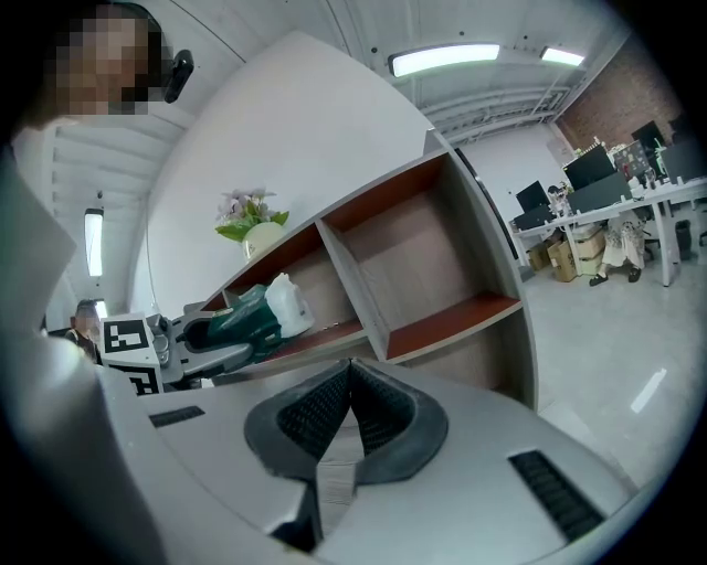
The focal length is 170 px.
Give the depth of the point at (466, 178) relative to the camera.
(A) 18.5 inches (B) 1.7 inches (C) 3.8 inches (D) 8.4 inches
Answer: (D) 8.4 inches
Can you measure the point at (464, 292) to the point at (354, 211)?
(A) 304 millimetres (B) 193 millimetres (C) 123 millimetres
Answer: (A) 304 millimetres
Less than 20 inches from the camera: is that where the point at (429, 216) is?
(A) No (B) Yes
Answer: (B) Yes
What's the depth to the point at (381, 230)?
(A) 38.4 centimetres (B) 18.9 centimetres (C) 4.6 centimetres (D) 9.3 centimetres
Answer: (A) 38.4 centimetres
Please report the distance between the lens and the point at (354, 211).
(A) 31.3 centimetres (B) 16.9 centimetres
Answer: (A) 31.3 centimetres
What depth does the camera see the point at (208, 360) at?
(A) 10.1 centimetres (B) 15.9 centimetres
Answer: (B) 15.9 centimetres
